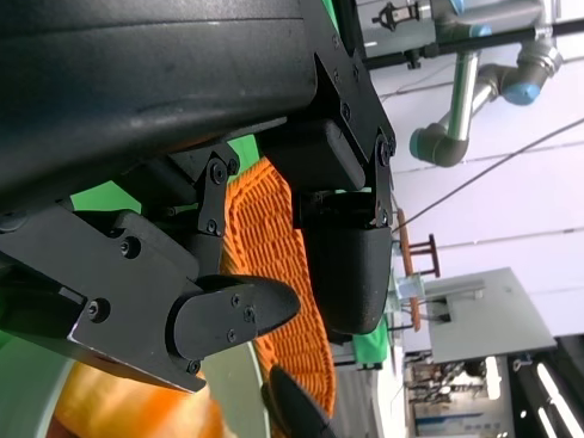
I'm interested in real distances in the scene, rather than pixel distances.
Measure how far the spot at [415, 84] and the spot at [526, 69] are from each other. Tell me briefly.
Answer:
Approximately 48 centimetres.
Less than 6 centimetres from the camera: is that where the spot at [357, 177] is?
Answer:
nope
I'm wondering how far the spot at [477, 349] is from the spot at [492, 78]. Tell me briefly.
Answer:
roughly 98 centimetres
Which is farther out, the spot at [526, 69] or the spot at [415, 84]? Answer in a sentence.
Answer:
The spot at [415, 84] is more distant.
